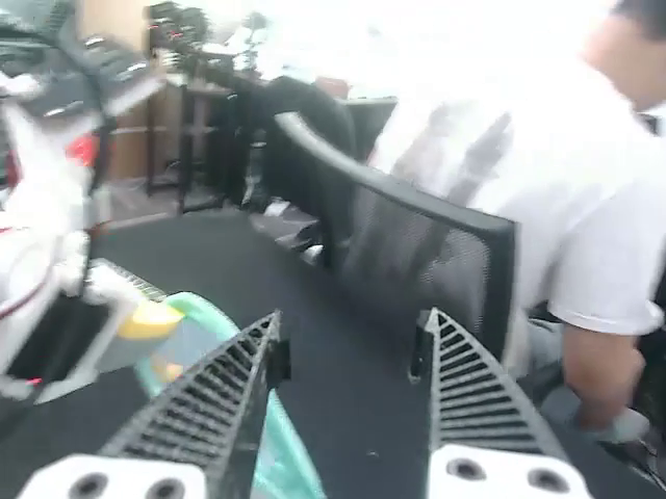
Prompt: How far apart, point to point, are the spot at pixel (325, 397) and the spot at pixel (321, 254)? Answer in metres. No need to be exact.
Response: Approximately 0.27m

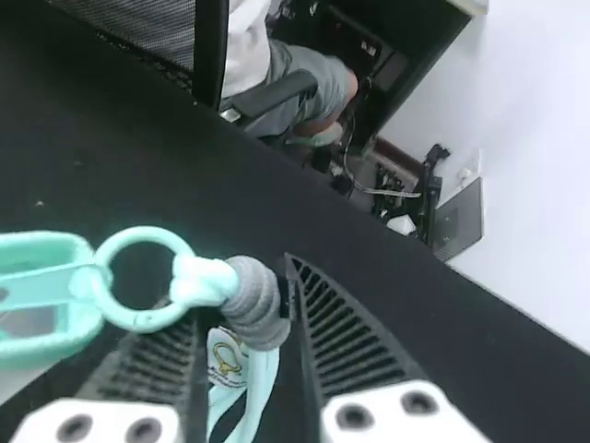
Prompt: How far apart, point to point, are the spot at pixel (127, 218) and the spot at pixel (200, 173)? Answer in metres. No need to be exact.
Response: Approximately 0.08m

